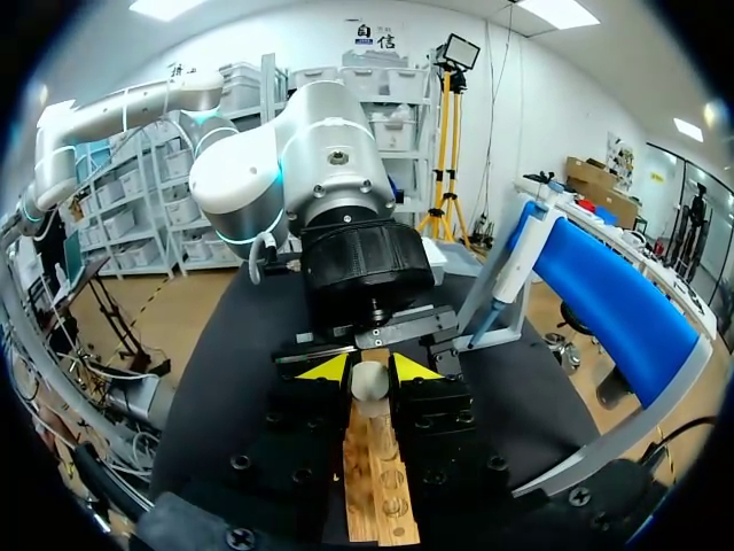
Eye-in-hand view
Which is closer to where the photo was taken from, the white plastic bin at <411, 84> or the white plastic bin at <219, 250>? white plastic bin at <411, 84>
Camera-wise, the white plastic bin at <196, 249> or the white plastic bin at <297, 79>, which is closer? white plastic bin at <297, 79>
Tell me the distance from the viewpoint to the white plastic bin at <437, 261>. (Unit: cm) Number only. 52.4
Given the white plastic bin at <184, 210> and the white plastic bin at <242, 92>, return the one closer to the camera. white plastic bin at <242, 92>
